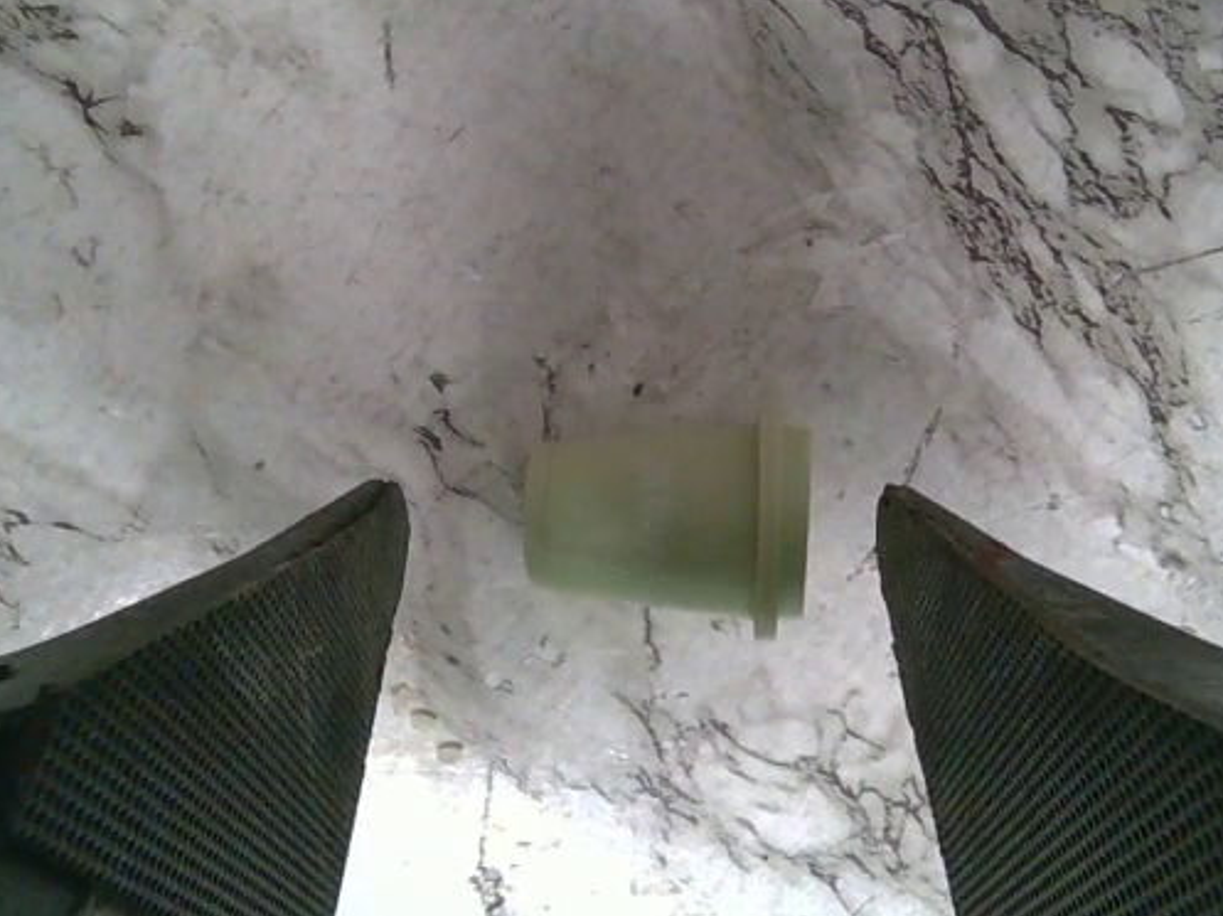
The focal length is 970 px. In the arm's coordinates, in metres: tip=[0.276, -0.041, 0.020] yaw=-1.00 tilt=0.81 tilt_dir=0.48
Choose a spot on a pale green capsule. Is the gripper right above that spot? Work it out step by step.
Pale green capsule: pixel (663, 523)
Spot straight below the gripper: (608, 503)
Offset right in the picture ≈ 0.007 m
Offset up in the picture ≈ -0.001 m
Picture right, in the arm's axes = (cos(yaw), sin(yaw)) = (cos(-1.00), sin(-1.00)) = (0.540, -0.841)
Picture up, in the arm's axes = (-sin(yaw), cos(yaw)) = (0.841, 0.540)
Move = offset right * picture right + offset up * picture up = 0.007 * (0.540, -0.841) + (-0.001) * (0.841, 0.540) = (0.003, -0.006) m
New position = tip + move = (0.276, -0.041) + (0.003, -0.006) = (0.279, -0.047) m
Length of the move = sqrt(0.003^2 + (-0.006)^2) = 0.007 m
Lined up (within 0.02 m)? 0.007 < 0.02, so yes
